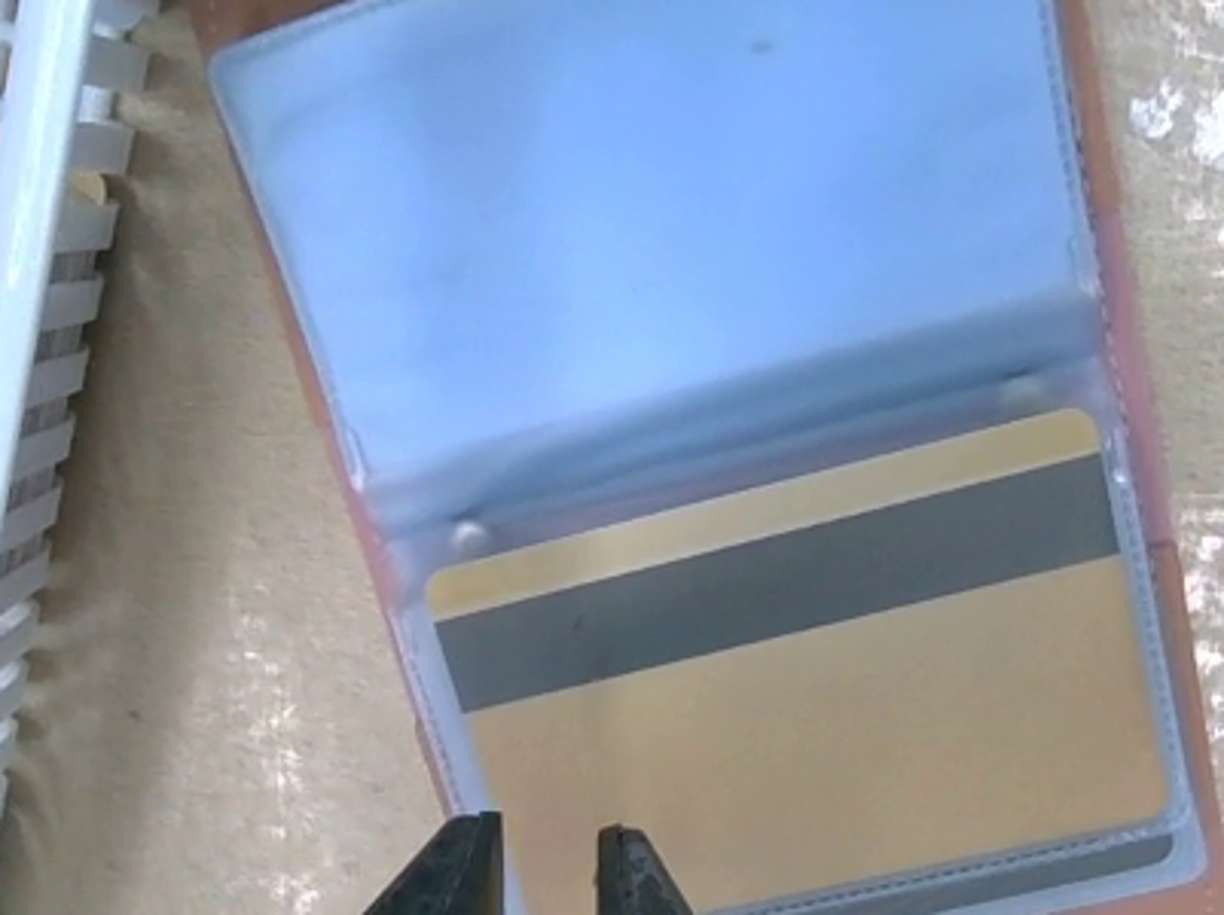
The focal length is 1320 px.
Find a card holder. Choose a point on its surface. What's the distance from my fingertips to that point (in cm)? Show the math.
Where the fingertips would meet: at (544, 849), depth ≈ 14.8 cm
Card holder: at (663, 135), depth ≈ 15.3 cm
Ahead = object depth − fingertip depth = 15.3 − 14.8 = 0.5 cm
Right of the fingertips ≈ 1.4 cm
Down from the fingertips ≈ -8.2 cm
Straight-line distance = √(ahead² + right² + down²) = √(0.5² + 1.4² + (-8.2)²) = 8.3 cm
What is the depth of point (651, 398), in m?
0.163
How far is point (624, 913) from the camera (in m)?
0.109
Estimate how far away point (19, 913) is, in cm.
20.6
